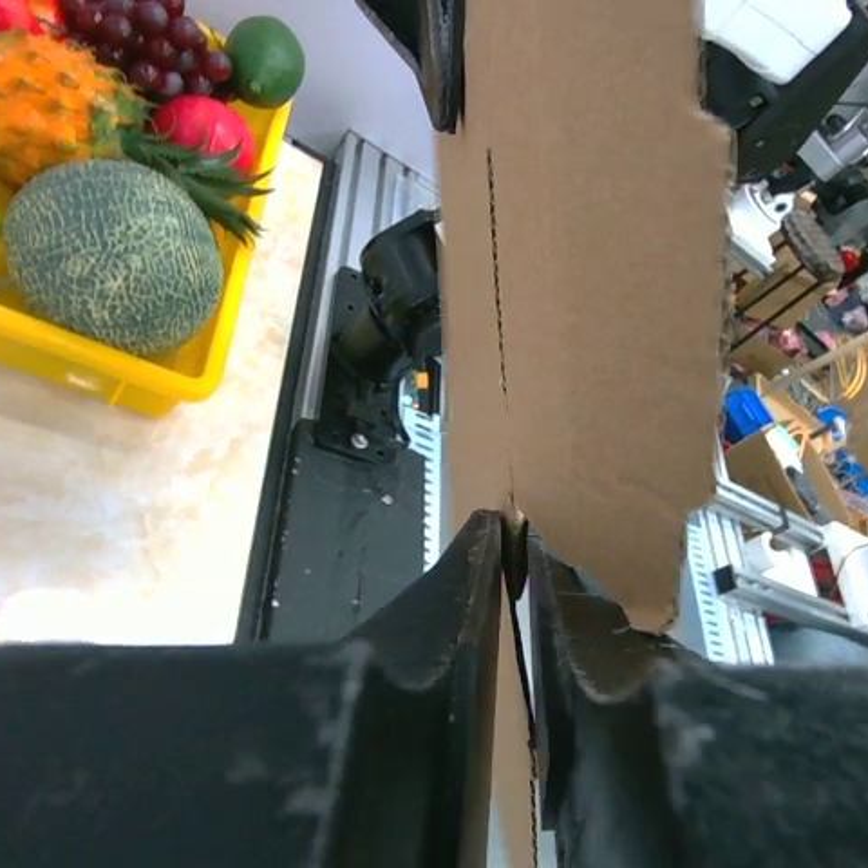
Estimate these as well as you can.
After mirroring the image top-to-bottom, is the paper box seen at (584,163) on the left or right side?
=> Right.
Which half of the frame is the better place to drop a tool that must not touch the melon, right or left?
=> Right.
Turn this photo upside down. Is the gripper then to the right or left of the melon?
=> Left.
